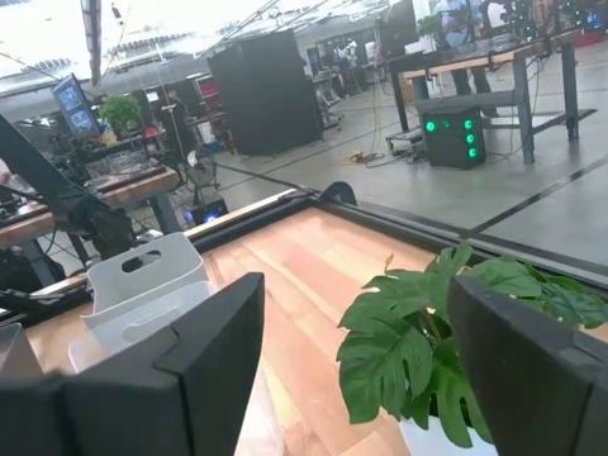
(1) If you measured from the camera, how much farther would pixel (506, 167) be than pixel (590, 265)?
A) 1.98 metres
B) 1.35 metres
Solution: B) 1.35 metres
(2) Range to pixel (285, 281)?
A) 0.56 metres
B) 0.31 metres
Solution: A) 0.56 metres
(3) Is the camera closer to pixel (310, 210) than to pixel (470, 202)?
A) No
B) Yes
Solution: B) Yes
(4) Depth of pixel (435, 22) from the viewer?
A) 3.39 metres
B) 6.48 metres
C) 1.77 metres
D) 0.93 metres
Solution: A) 3.39 metres
